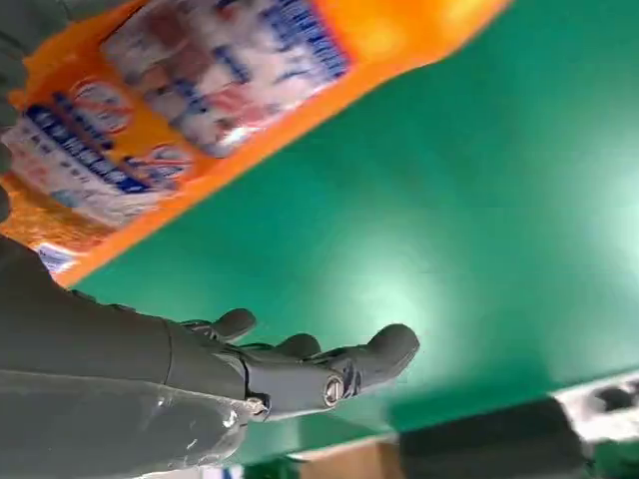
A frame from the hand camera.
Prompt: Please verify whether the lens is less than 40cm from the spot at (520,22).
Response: Yes.

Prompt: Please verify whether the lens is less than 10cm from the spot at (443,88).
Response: No.

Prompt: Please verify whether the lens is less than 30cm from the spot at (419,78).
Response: Yes.

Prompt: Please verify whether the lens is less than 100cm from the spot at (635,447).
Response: No.

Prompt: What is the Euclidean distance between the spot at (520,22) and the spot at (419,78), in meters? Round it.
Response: They're about 0.04m apart.

